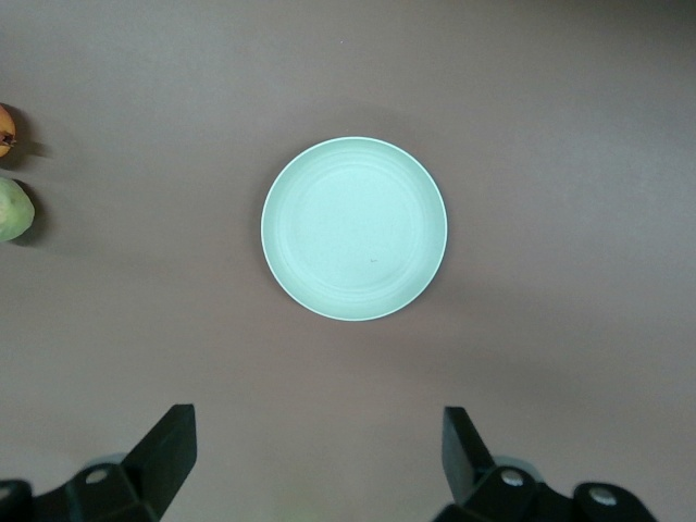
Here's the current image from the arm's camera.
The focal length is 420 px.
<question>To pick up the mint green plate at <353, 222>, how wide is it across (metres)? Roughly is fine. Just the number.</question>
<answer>0.22</answer>
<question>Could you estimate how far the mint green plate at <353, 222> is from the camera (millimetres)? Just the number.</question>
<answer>524</answer>
